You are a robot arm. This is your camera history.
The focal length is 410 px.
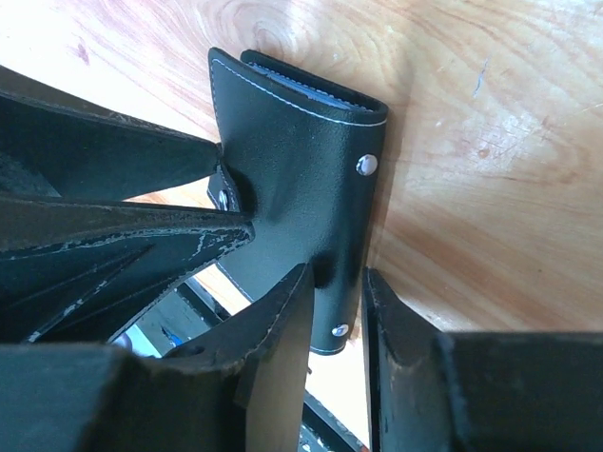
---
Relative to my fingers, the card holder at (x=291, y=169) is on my left.
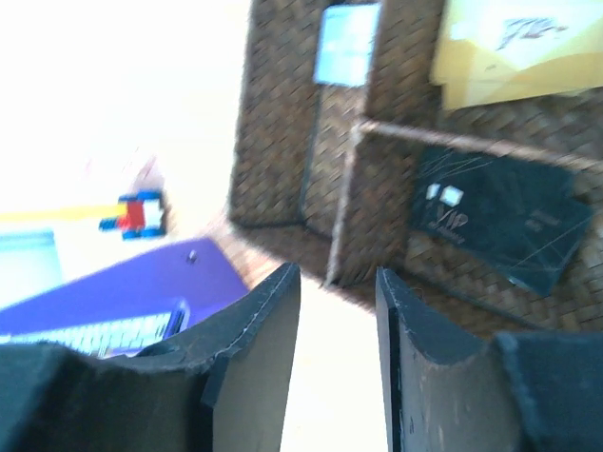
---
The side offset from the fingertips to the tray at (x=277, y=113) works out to 5.0 cm to the left.
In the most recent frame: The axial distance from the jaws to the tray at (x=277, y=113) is 17.4 cm.
